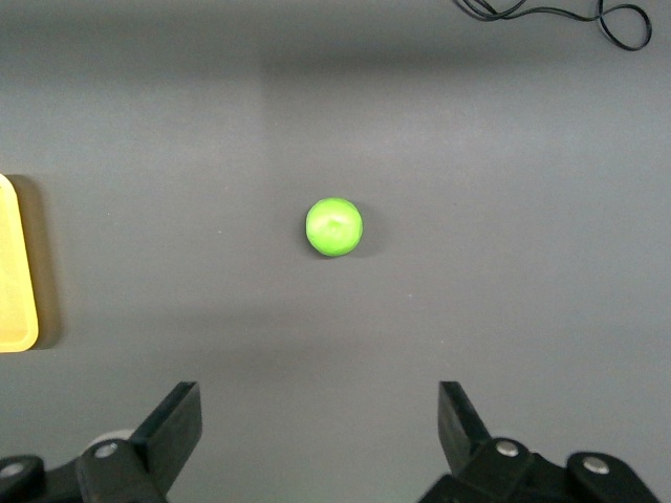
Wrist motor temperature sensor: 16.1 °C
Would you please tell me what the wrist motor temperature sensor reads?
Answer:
The wrist motor temperature sensor reads 16.1 °C.
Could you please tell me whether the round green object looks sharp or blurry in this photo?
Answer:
Fairly sharp
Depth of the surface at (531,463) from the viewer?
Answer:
9.9 cm
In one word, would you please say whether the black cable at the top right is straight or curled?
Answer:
Curled
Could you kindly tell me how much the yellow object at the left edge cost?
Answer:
Can't tell from the photo
